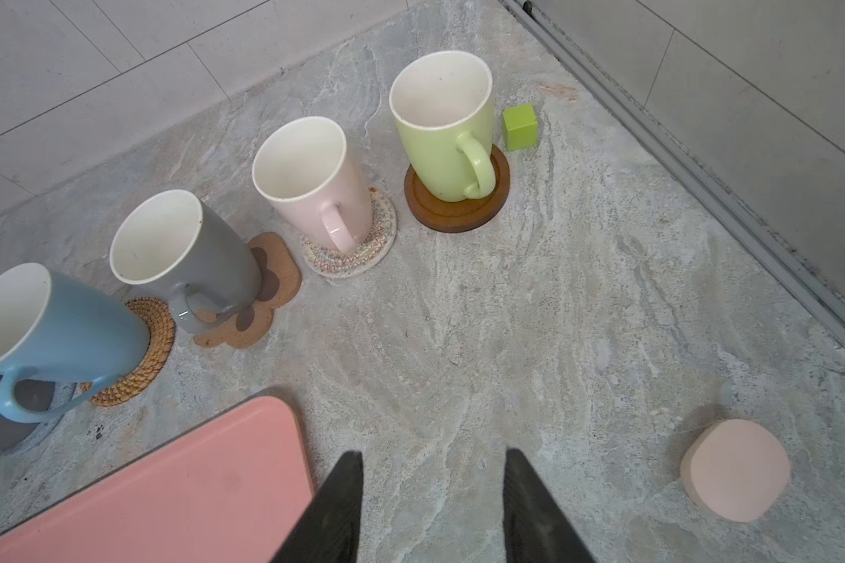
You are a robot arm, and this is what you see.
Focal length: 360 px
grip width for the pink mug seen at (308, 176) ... 7.3 centimetres
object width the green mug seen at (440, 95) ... 7.6 centimetres
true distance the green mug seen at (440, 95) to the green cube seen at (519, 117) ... 9.0 centimetres
